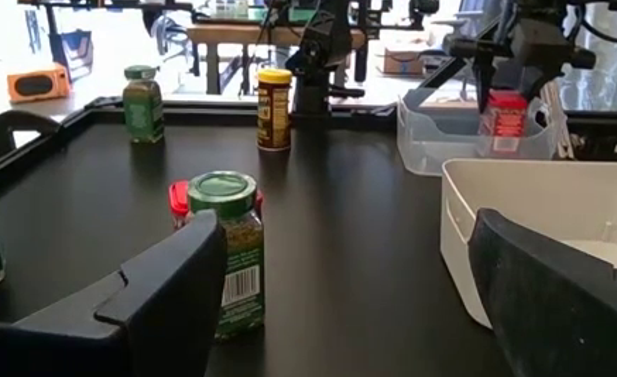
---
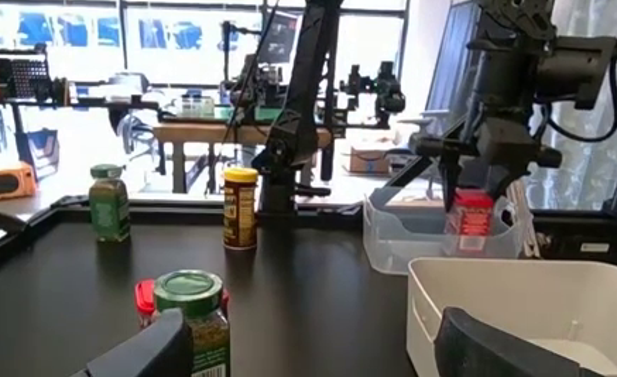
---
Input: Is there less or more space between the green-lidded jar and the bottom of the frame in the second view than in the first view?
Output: less
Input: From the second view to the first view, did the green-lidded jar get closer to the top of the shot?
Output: yes
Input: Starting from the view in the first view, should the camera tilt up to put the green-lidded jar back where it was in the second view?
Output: yes
